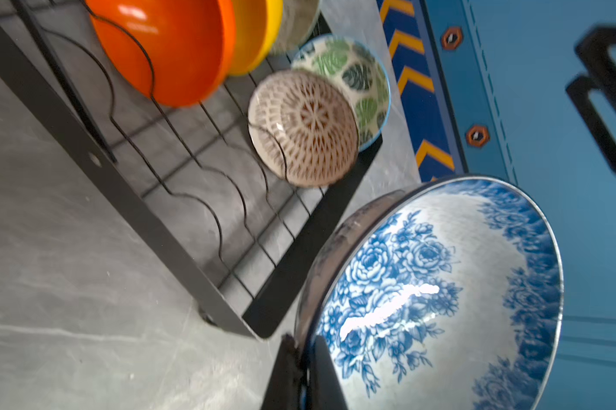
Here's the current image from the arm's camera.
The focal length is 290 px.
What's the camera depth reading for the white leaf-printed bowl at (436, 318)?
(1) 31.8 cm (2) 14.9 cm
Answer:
(2)
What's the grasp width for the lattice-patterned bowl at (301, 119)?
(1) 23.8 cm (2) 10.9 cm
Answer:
(2)
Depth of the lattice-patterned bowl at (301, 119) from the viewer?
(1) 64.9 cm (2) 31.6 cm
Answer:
(2)
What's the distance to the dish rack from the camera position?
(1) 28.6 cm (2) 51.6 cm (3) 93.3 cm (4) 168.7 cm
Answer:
(1)
